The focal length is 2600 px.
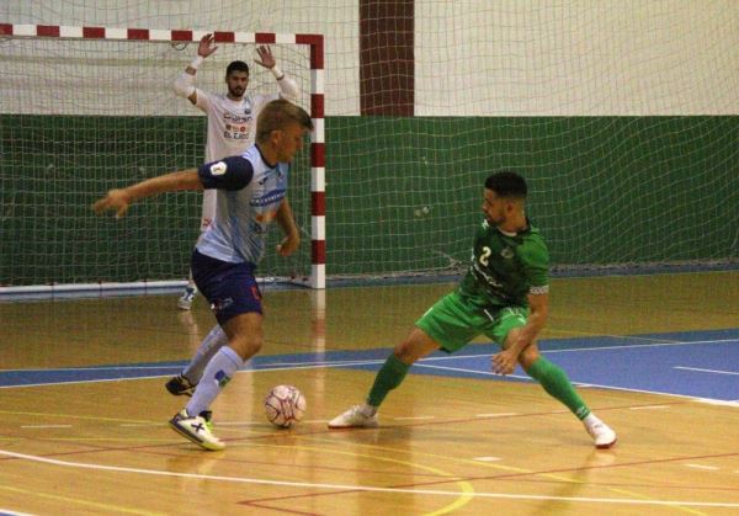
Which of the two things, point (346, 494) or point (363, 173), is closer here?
point (346, 494)

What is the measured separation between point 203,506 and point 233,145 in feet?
50.7

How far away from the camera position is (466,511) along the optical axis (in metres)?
10.7

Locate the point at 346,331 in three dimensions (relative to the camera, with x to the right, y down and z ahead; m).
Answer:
(-0.20, 0.66, 23.15)

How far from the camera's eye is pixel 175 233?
99.2 feet

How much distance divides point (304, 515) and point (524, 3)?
80.9 ft

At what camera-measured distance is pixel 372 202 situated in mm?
32751

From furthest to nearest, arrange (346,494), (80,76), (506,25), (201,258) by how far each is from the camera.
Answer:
(506,25)
(80,76)
(201,258)
(346,494)

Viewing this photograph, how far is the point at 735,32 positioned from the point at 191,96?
514 inches

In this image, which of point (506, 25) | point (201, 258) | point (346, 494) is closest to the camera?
point (346, 494)

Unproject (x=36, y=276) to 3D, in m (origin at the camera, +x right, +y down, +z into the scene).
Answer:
(-3.75, 0.21, 29.19)

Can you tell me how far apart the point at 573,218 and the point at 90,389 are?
18307 mm

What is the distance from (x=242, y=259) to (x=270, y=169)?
1.74ft

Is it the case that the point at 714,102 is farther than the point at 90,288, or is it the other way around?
the point at 714,102

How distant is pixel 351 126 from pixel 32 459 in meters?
20.0

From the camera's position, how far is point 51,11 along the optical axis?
29421 mm

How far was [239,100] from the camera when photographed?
85.4ft

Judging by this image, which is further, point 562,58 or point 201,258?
point 562,58

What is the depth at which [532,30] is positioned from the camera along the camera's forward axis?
114ft

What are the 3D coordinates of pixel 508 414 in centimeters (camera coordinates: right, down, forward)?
(83, 94, 1554)

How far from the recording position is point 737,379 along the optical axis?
18.1 m

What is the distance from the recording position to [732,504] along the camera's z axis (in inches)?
434

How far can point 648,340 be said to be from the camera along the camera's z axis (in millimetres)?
21937
